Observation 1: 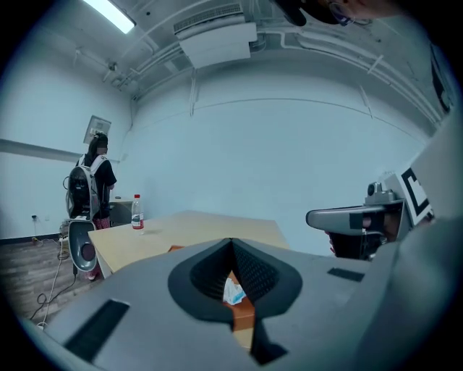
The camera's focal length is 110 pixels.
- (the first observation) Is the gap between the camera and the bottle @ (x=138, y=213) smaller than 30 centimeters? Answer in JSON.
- {"value": false}
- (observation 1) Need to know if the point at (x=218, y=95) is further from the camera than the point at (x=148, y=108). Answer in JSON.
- {"value": false}
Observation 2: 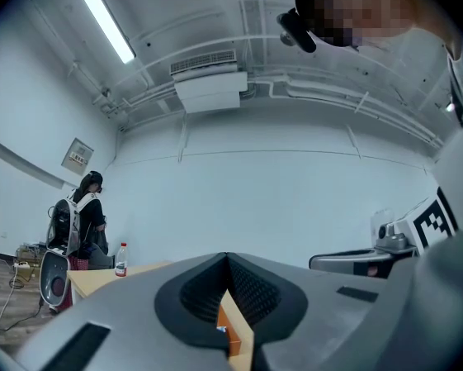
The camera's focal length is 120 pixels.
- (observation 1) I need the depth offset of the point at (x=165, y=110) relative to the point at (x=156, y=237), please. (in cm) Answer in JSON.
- {"value_cm": 104}
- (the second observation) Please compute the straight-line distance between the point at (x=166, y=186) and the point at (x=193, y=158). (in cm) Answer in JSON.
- {"value_cm": 55}
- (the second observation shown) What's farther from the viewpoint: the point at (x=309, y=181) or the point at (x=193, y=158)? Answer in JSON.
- {"value": "point at (x=193, y=158)"}
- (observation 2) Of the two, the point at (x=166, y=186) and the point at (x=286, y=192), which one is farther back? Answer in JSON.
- {"value": "point at (x=166, y=186)"}
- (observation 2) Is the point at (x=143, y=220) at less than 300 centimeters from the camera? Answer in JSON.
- {"value": true}
